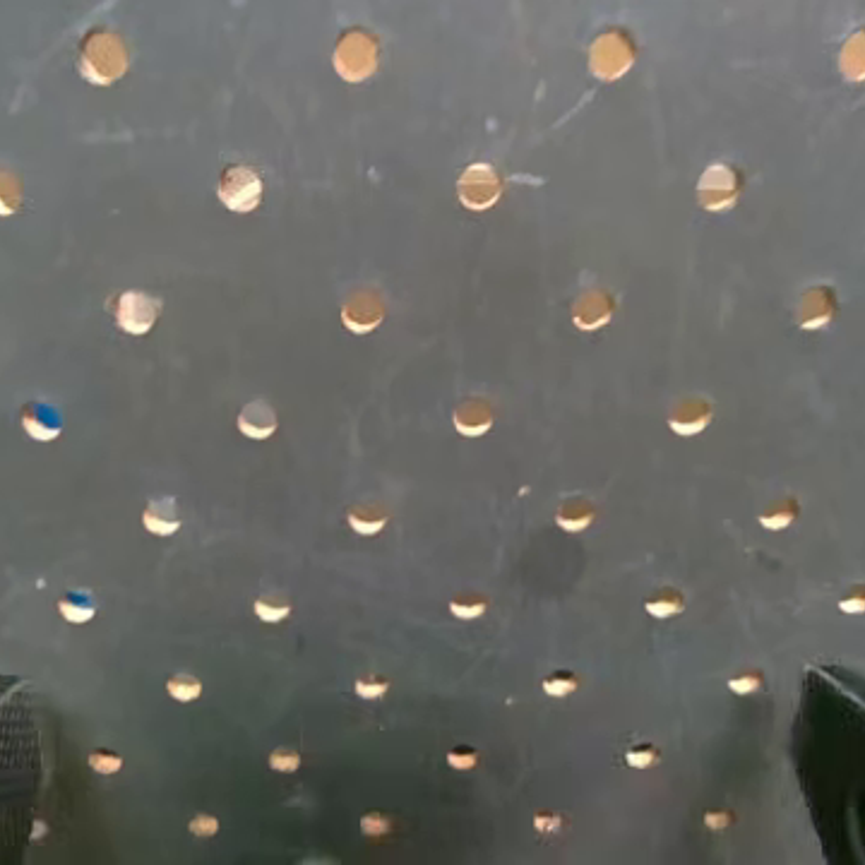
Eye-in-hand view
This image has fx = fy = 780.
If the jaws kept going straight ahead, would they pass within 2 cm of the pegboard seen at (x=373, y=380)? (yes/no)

no

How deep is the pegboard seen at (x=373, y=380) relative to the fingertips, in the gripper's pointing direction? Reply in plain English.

Looking down the gripper's axis, the fingertips are behind the pegboard seen at (x=373, y=380) by 1.3 cm.

